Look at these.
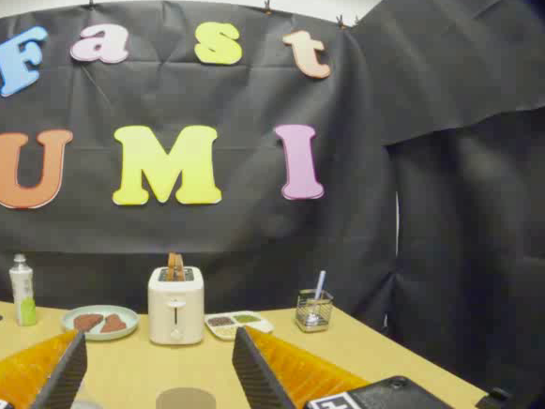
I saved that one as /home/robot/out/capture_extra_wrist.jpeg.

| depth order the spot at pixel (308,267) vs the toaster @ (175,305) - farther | spot at pixel (308,267) |
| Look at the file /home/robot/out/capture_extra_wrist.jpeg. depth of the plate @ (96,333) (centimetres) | 52.4 |
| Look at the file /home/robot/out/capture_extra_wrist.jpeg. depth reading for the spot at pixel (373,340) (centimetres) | 62.2 |
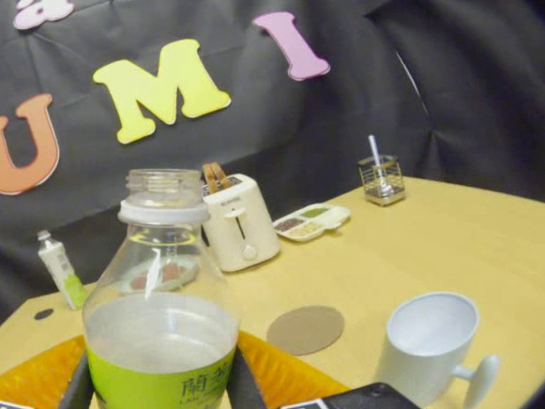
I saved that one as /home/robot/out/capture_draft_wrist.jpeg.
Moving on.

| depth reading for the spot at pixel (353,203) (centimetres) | 79.2 |
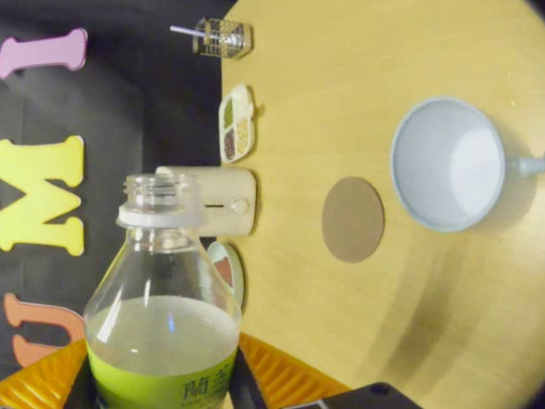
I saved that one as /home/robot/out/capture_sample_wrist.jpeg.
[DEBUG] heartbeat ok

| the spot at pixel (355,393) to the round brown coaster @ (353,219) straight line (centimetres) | 23.2 |
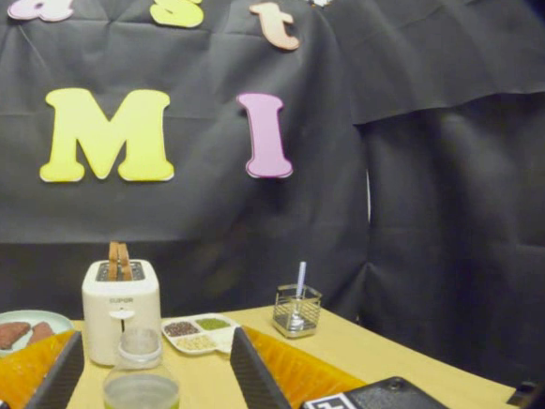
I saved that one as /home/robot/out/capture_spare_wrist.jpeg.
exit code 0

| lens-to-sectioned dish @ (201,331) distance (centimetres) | 51.3 |
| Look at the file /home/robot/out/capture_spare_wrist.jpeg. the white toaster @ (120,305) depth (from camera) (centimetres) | 36.1 |
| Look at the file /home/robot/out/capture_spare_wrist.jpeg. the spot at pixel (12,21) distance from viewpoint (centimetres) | 45.3 |
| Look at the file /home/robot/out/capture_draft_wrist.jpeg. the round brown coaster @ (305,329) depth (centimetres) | 32.7 |
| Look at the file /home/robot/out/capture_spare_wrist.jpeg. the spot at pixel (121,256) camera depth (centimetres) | 45.4 |
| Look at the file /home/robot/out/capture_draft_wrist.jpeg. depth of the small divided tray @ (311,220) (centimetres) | 67.6 |
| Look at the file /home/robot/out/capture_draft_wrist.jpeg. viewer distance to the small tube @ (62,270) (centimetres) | 47.0 |
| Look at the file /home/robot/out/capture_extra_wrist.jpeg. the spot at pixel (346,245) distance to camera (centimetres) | 105.6 |
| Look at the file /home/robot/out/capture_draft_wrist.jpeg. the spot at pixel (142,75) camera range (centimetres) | 70.0 |
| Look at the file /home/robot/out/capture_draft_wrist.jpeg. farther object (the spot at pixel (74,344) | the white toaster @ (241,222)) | white toaster @ (241,222) |
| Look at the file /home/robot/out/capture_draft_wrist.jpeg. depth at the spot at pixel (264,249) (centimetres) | 53.4 |
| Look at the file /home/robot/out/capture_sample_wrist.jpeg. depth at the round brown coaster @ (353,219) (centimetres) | 30.1 |
